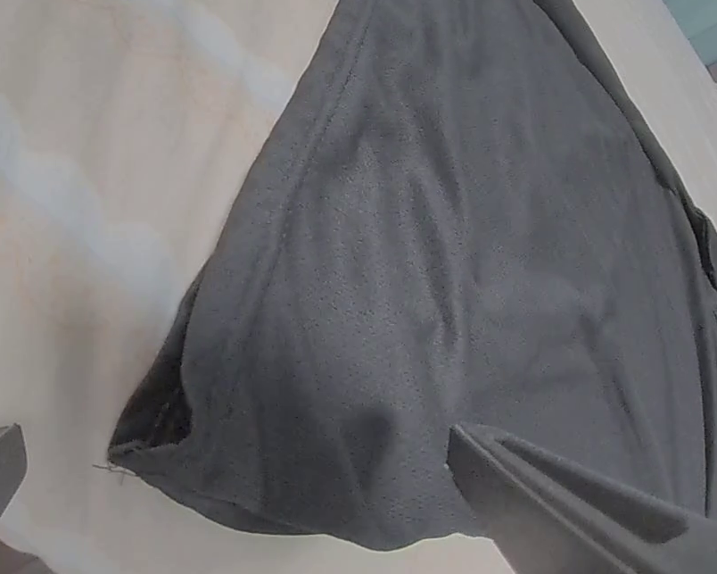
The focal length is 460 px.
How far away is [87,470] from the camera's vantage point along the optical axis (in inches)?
3.80

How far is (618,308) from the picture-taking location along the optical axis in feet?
0.887

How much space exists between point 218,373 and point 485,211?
13.3cm

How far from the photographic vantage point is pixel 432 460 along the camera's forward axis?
0.505ft

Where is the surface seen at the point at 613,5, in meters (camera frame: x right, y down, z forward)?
(0.350, -0.337, 0.516)

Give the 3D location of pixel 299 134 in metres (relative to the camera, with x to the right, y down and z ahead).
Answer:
(-0.018, -0.049, 0.145)

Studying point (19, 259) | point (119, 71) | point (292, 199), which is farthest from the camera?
point (292, 199)

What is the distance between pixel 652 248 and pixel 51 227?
383 millimetres

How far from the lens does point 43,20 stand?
0.310ft

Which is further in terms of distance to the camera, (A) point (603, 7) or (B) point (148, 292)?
(A) point (603, 7)

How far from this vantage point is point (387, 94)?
174mm

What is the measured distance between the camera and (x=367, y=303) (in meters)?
0.149

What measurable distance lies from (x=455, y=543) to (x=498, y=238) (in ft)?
0.390

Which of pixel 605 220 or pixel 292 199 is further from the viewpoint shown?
pixel 605 220

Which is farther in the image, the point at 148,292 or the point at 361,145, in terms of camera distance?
the point at 361,145

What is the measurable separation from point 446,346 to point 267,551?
0.286ft

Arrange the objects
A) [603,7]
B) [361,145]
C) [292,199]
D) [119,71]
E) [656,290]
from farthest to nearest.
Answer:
1. [603,7]
2. [656,290]
3. [361,145]
4. [292,199]
5. [119,71]

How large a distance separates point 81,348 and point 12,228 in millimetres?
33

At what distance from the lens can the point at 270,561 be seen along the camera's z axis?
4.84 inches

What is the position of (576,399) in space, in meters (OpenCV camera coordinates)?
(0.106, 0.055, 0.224)

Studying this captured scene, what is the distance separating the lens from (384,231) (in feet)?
0.519

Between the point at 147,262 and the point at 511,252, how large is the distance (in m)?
0.152

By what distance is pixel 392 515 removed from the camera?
13.8 centimetres
